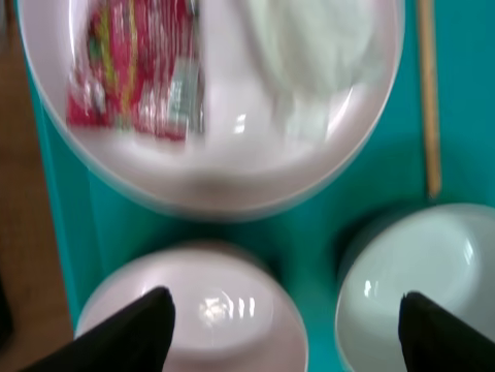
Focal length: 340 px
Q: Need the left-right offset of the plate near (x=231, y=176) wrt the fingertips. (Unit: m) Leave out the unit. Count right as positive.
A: -0.033
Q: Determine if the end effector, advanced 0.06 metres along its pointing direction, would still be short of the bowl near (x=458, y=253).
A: Yes
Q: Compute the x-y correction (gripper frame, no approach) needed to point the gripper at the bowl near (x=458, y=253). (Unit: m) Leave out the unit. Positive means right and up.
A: (0.112, -0.064)
